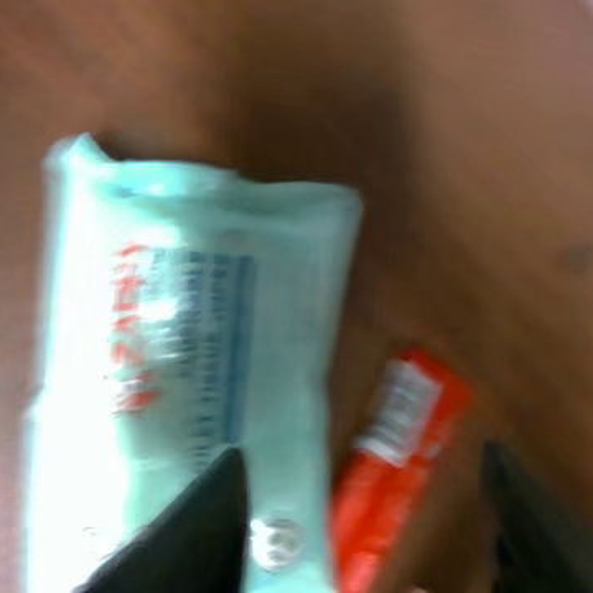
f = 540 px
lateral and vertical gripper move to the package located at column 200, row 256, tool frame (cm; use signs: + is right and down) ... [-4.1, -2.2]
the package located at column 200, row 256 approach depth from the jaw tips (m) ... 0.060
